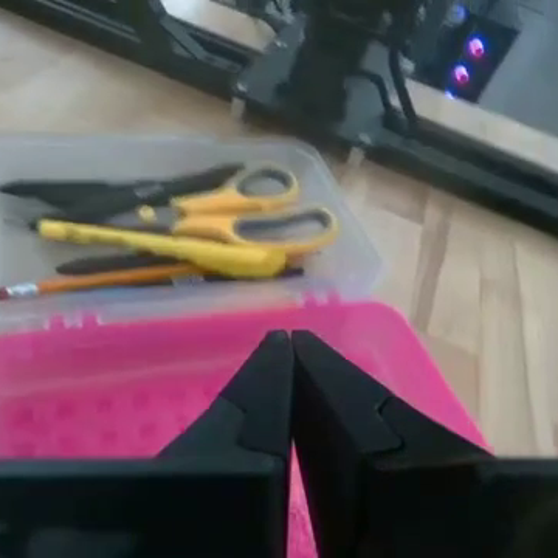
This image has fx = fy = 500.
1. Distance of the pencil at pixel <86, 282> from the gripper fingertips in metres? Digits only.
0.193
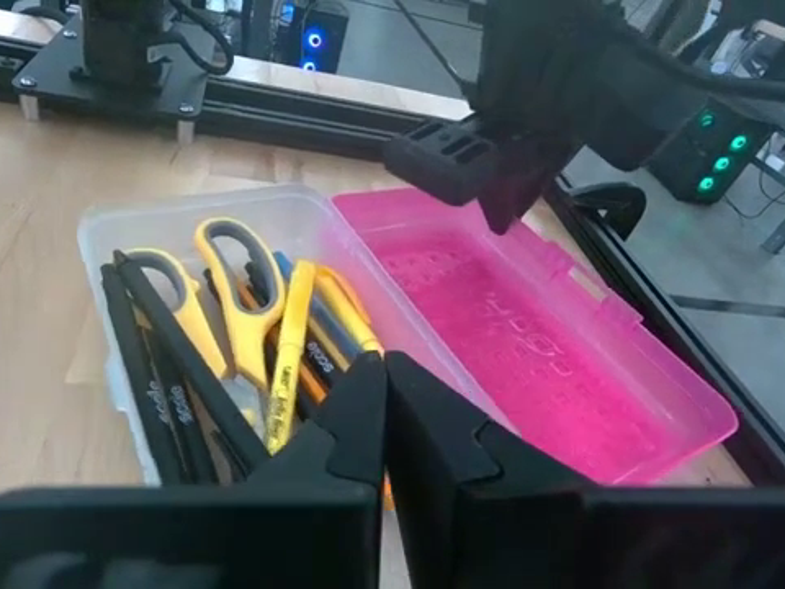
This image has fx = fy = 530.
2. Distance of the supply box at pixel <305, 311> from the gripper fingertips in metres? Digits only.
0.147
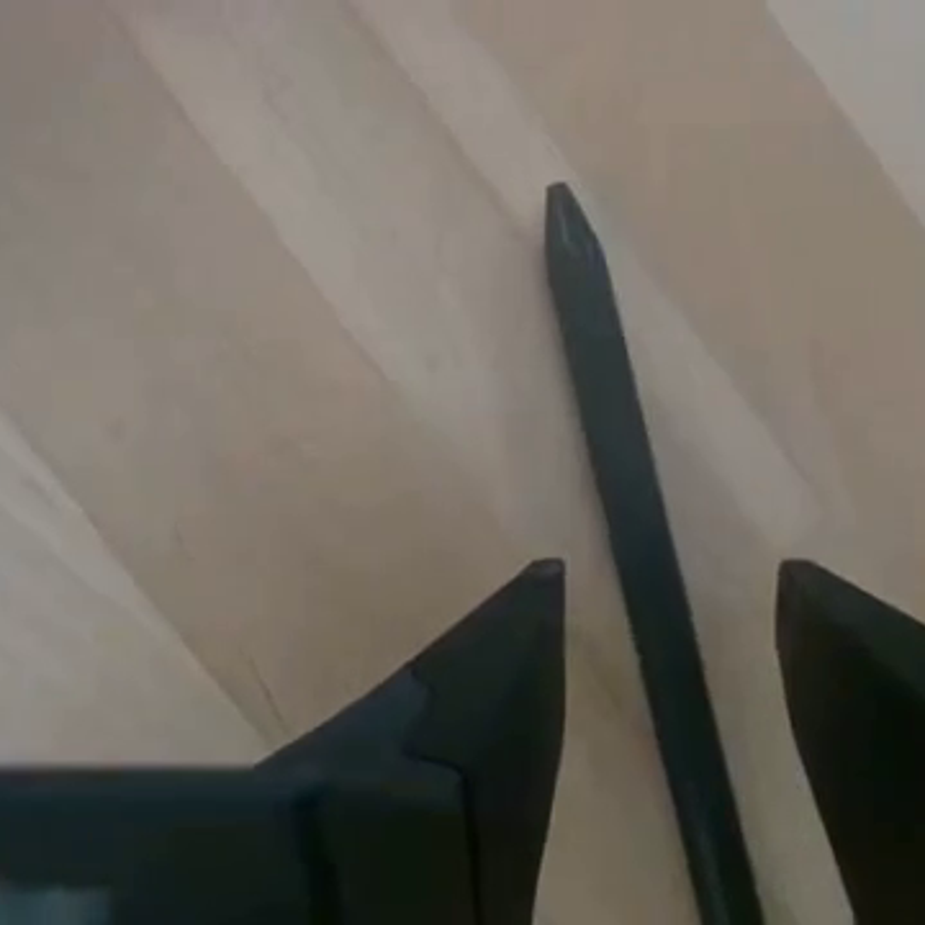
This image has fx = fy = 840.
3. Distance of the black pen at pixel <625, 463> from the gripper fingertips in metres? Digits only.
0.029
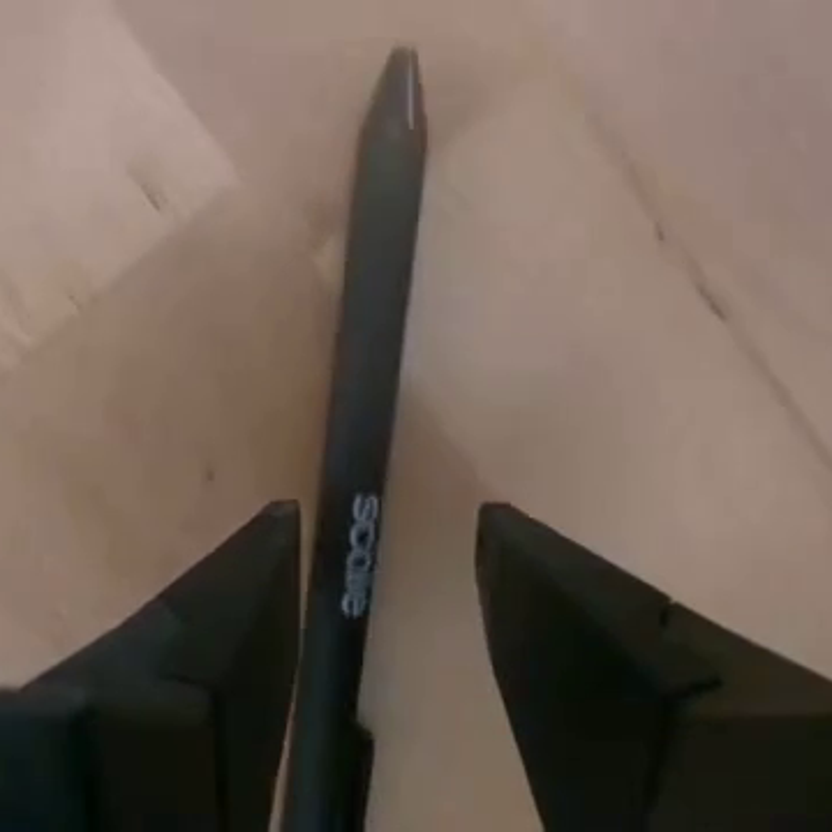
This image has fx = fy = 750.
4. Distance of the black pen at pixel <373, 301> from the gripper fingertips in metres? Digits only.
0.034
